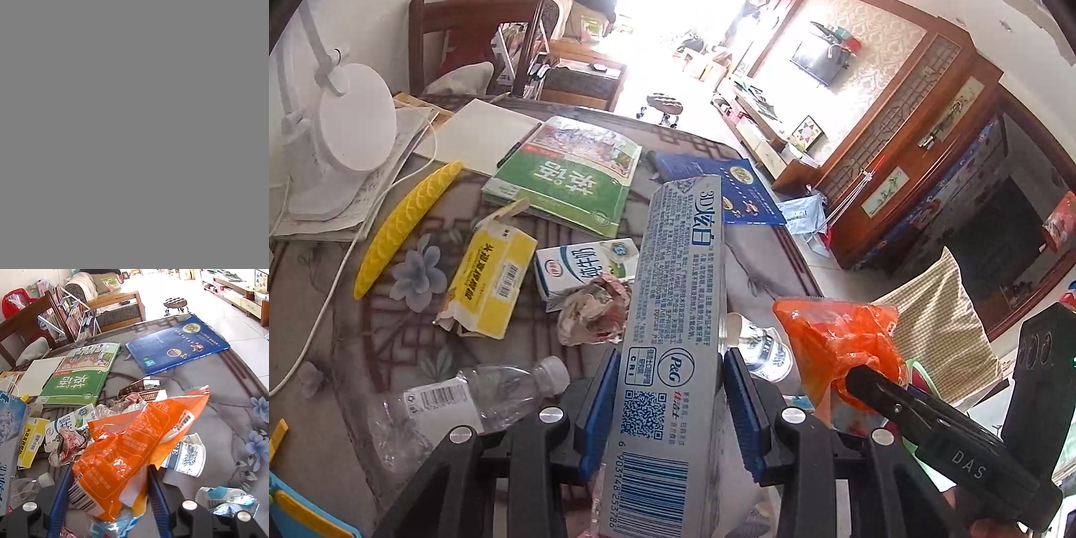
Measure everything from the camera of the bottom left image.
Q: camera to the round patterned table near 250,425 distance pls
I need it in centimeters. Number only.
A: 30.1
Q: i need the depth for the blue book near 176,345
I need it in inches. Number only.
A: 19.7
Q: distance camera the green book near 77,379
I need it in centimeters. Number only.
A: 48.2
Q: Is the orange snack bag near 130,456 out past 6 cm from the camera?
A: Yes.
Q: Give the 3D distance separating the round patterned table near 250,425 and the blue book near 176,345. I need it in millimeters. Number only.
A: 295
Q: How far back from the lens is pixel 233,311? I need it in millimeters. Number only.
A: 2295
